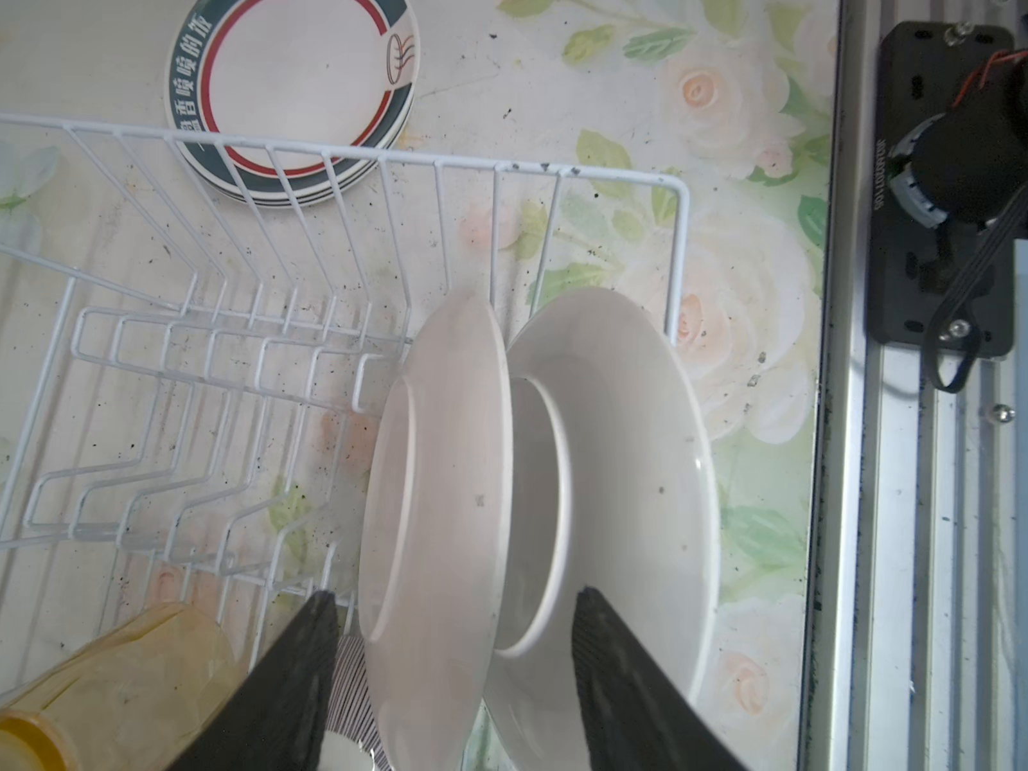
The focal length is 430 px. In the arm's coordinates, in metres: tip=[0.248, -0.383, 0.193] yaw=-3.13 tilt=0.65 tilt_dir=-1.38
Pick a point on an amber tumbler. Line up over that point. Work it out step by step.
Amber tumbler: at (101, 682)
Spot straight below the gripper: (461, 597)
Error right in the picture ≈ -0.168 m
Error up in the picture ≈ -0.057 m
Picture right, in the arm's axes = (cos(yaw), sin(yaw)) = (cos(-3.13), sin(-3.13)) = (-1.000, -0.012)
Picture up, in the arm's axes = (-sin(yaw), cos(yaw)) = (0.012, -1.000)
Move = error right × picture right + error up × picture up = -0.168 × (-1.000, -0.012) + (-0.057) × (0.012, -1.000) = (0.167, 0.059) m
Target = tip + move = (0.248, -0.383) + (0.167, 0.059) = (0.415, -0.324) m
Length of the move = √(0.167² + 0.059²) = 0.177 m
Lined up already (within 0.02 m)? 0.177 ≥ 0.02, so no
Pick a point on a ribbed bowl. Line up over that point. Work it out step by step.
Ribbed bowl: at (352, 673)
Spot straight below the gripper: (461, 597)
Error right in the picture ≈ -0.069 m
Error up in the picture ≈ -0.066 m
Picture right, in the arm's axes = (cos(yaw), sin(yaw)) = (cos(-3.13), sin(-3.13)) = (-1.000, -0.012)
Picture up, in the arm's axes = (-sin(yaw), cos(yaw)) = (0.012, -1.000)
Move = error right × picture right + error up × picture up = -0.069 × (-1.000, -0.012) + (-0.066) × (0.012, -1.000) = (0.068, 0.067) m
Target = tip + move = (0.248, -0.383) + (0.068, 0.067) = (0.316, -0.316) m
Length of the move = √(0.068² + 0.067²) = 0.095 m
Lined up already (within 0.02 m)? 0.095 ≥ 0.02, so no
